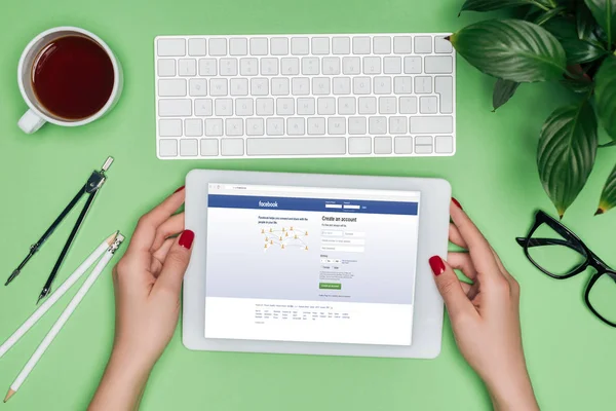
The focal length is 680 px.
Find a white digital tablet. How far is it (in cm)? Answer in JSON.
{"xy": [314, 264], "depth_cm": 62.3}
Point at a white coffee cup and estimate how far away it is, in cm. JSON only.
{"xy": [28, 90], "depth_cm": 59.9}
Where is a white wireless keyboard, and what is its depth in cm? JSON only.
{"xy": [304, 96], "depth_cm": 62.9}
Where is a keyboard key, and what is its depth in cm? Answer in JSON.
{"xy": [297, 146], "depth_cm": 63.0}
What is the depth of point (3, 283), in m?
0.65
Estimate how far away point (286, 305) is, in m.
0.63
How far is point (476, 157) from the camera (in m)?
0.64
